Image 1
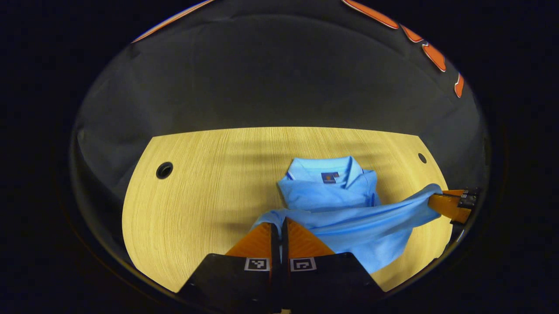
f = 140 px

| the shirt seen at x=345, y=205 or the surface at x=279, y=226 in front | the surface at x=279, y=226 |
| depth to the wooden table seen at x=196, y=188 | 248 millimetres |
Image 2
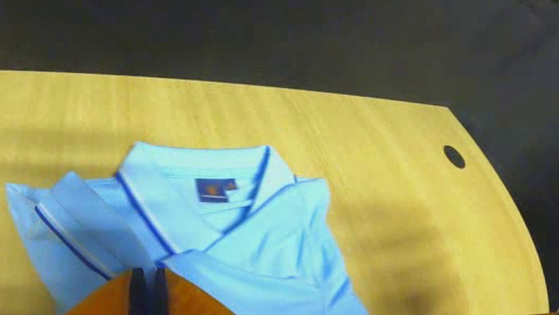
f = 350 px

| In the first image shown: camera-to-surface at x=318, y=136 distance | 351 millimetres |
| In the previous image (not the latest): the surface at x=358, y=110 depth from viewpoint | 309 millimetres |
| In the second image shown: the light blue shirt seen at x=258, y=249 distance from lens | 264 millimetres |
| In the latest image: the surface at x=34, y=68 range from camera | 285 millimetres |
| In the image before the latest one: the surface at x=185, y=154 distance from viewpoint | 307 millimetres |
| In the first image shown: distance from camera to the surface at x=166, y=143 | 334 millimetres |
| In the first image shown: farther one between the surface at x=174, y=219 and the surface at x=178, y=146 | the surface at x=178, y=146 |
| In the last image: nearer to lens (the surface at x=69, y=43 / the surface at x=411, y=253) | the surface at x=69, y=43 |
